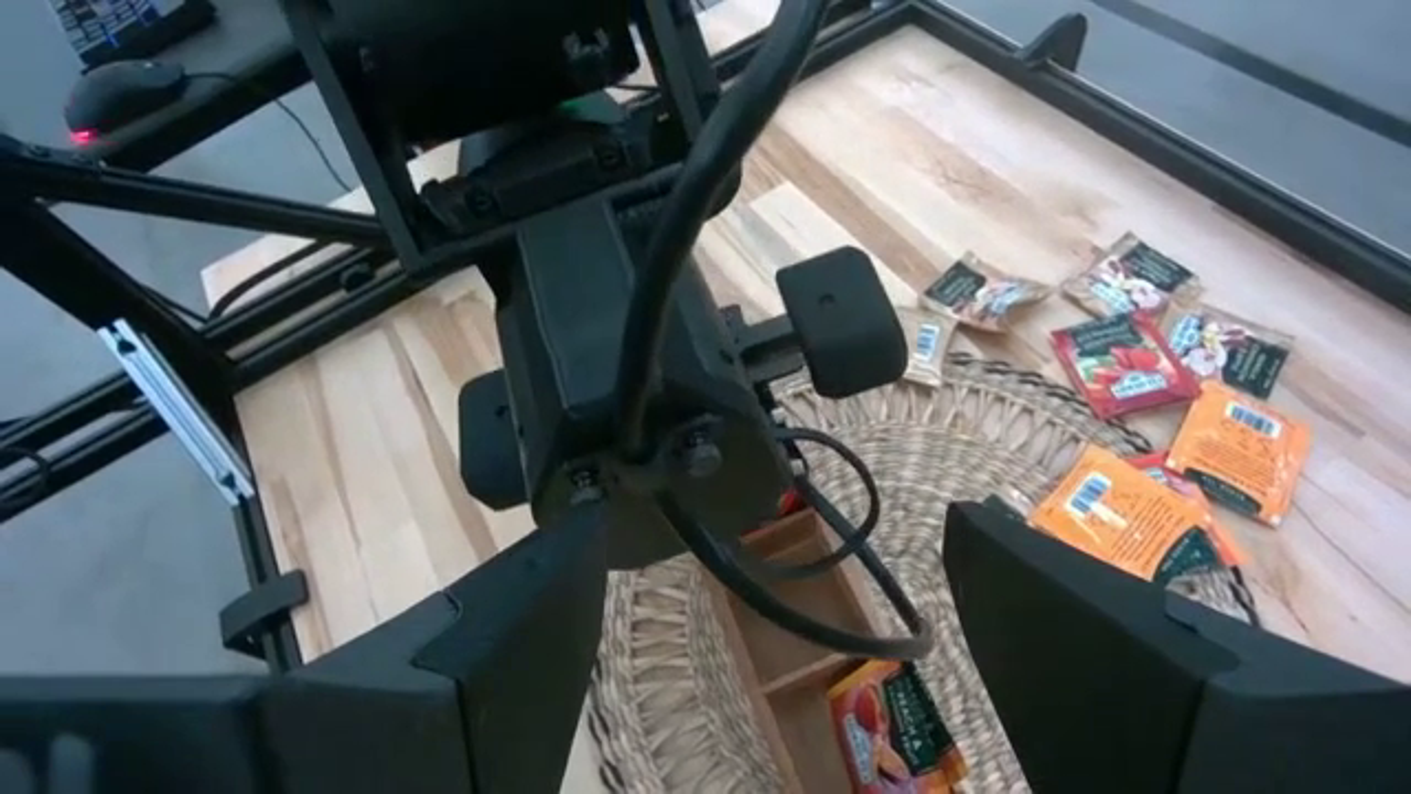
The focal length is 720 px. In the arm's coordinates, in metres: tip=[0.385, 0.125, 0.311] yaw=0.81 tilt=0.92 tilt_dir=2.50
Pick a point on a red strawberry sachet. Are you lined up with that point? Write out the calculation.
Red strawberry sachet: at (1129, 376)
Going straight down, the gripper lands at: (823, 747)
Gap right in the picture ~ 0.215 m
Gap up in the picture ~ 0.217 m
Picture right, in the arm's axes = (cos(yaw), sin(yaw)) = (cos(0.81), sin(0.81)) = (0.689, 0.724)
Picture up, in the arm's axes = (-sin(yaw), cos(yaw)) = (-0.724, 0.689)
Move = gap right * picture right + gap up * picture up = 0.215 * (0.689, 0.724) + 0.217 * (-0.724, 0.689) = (-0.009, 0.305) m
New position = tip + move = (0.385, 0.125) + (-0.009, 0.305) = (0.376, 0.430) m
Length of the move = sqrt((-0.009)**2 + 0.305**2) = 0.305 m
Lined up (within 0.02 m)? 0.305 >= 0.02, so no
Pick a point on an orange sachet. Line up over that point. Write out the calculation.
Orange sachet: at (1242, 444)
Going straight down, the gripper lands at: (823, 747)
Gap right in the picture ~ 0.263 m
Gap up in the picture ~ 0.162 m
Picture right, in the arm's axes = (cos(yaw), sin(yaw)) = (cos(0.81), sin(0.81)) = (0.689, 0.724)
Picture up, in the arm's axes = (-sin(yaw), cos(yaw)) = (-0.724, 0.689)
Move = gap right * picture right + gap up * picture up = 0.263 * (0.689, 0.724) + 0.162 * (-0.724, 0.689) = (0.064, 0.302) m
New position = tip + move = (0.385, 0.125) + (0.064, 0.302) = (0.449, 0.427) m
Length of the move = sqrt(0.064**2 + 0.302**2) = 0.309 m
Already lined up (within 0.02 m)? 0.309 >= 0.02, so no
